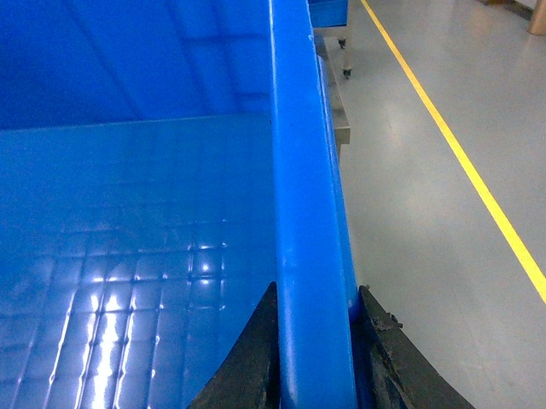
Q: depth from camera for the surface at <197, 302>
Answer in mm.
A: It's roughly 232 millimeters from the lens.
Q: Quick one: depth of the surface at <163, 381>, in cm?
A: 21.0 centimeters, roughly.
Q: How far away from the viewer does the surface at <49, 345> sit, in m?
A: Roughly 0.229 meters from the viewpoint.
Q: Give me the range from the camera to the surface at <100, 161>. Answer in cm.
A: About 29.4 centimeters from the camera.
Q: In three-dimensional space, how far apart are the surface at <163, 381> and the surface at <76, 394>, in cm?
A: Best guess: 5.5 centimeters.
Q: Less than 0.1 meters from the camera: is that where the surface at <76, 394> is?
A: No
